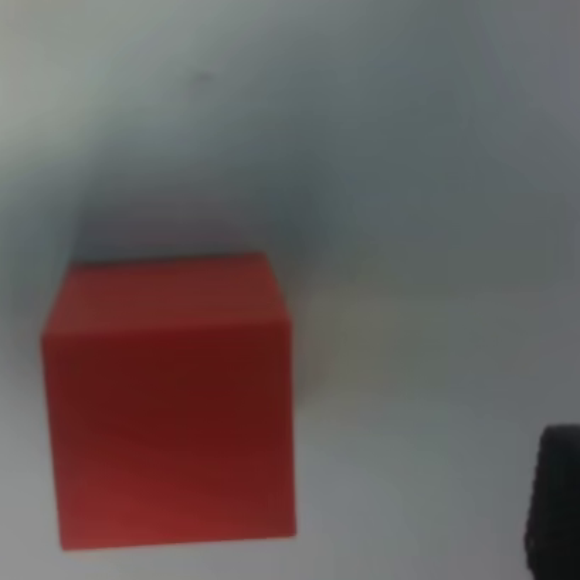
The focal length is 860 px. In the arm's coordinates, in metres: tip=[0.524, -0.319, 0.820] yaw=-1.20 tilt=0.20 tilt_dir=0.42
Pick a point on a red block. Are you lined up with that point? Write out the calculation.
Red block: pixel (168, 353)
Spot straight below the gripper: (192, 428)
Offset right in the picture: about -0.004 m
Offset up in the picture: about 0.012 m
Picture right, in the arm's axes = (cos(yaw), sin(yaw)) = (cos(-1.20), sin(-1.20)) = (0.362, -0.932)
Picture up, in the arm's axes = (-sin(yaw), cos(yaw)) = (0.932, 0.362)
Move = offset right * picture right + offset up * picture up = -0.004 * (0.362, -0.932) + 0.012 * (0.932, 0.362) = (0.010, 0.008) m
Target = tip + move = (0.524, -0.319) + (0.010, 0.008) = (0.534, -0.311) m
Distance to move = sqrt(0.010^2 + 0.008^2) = 0.013 m
Lined up (within 0.02 m)? 0.013 < 0.02, so yes
